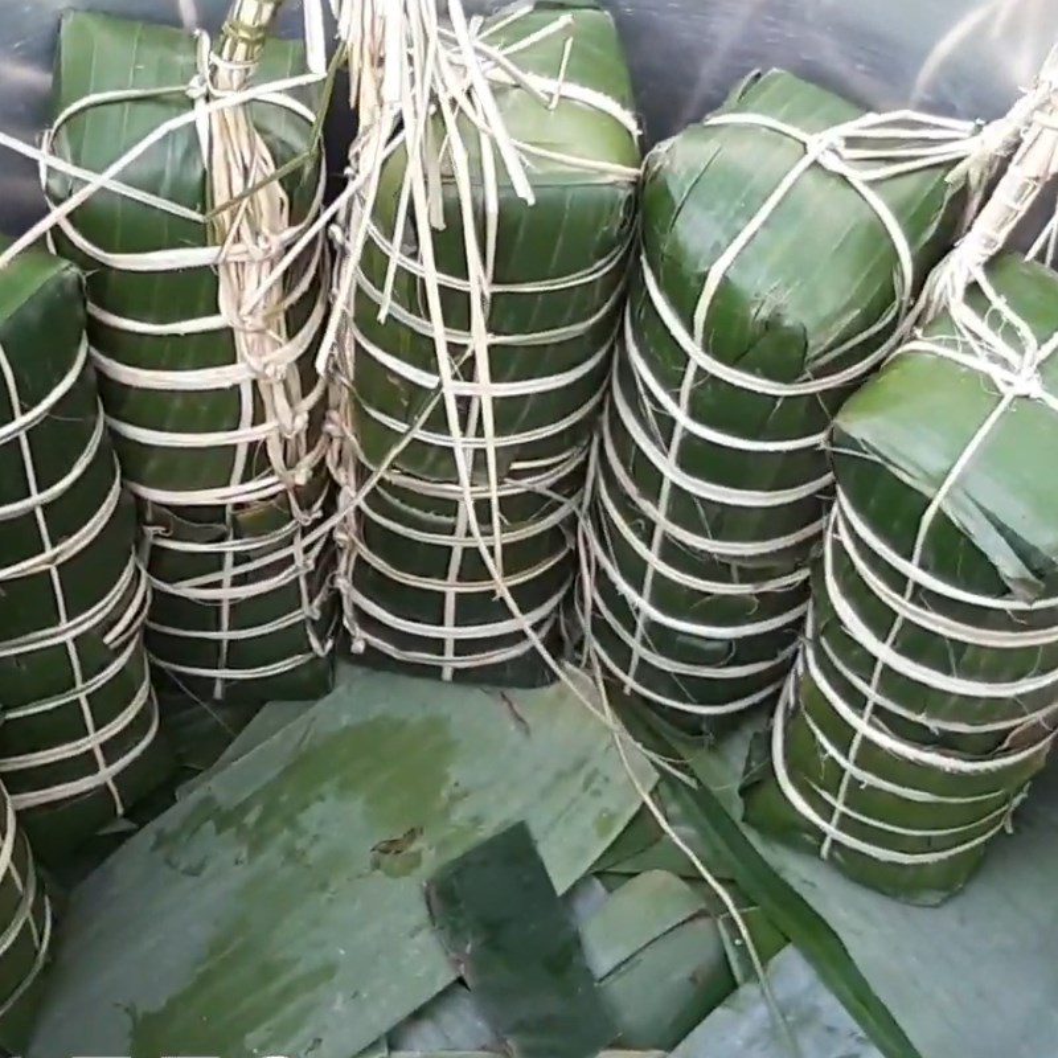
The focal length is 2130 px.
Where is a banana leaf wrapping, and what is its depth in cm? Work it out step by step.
Position in the image: (193, 361)
Opposite edges: (140, 23), (262, 700)
Span in pixels = sqrt((262 - 140)^2 + (700 - 23)^2) = 688 px
Physical span: about 24.0 cm
Depth = focal length * physical span / span in pixels = 2130 * 24.0 / 688 = 74.3 cm
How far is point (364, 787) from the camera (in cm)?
87.1
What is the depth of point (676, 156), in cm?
70.8
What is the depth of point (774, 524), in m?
0.761
